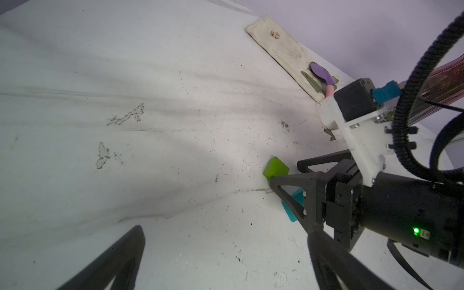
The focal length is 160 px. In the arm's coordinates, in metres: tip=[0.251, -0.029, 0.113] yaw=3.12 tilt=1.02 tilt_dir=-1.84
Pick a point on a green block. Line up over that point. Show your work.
Green block: at (276, 168)
Going straight down, the gripper lands at: (191, 238)
Error right in the image ≈ 0.113 m
Error up in the image ≈ 0.084 m
Image right, in the arm's axes = (cos(yaw), sin(yaw)) = (cos(3.12), sin(3.12)) = (-1.000, 0.022)
Image up, in the arm's axes = (-sin(yaw), cos(yaw)) = (-0.022, -1.000)
Move = error right * image right + error up * image up = 0.113 * (-1.000, 0.022) + 0.084 * (-0.022, -1.000) = (-0.115, -0.082) m
New position = tip + move = (0.251, -0.029) + (-0.115, -0.082) = (0.136, -0.111) m
Distance to move = sqrt((-0.115)^2 + (-0.082)^2) = 0.141 m
Lined up before the move (within 0.02 m)? 0.141 >= 0.02, so no
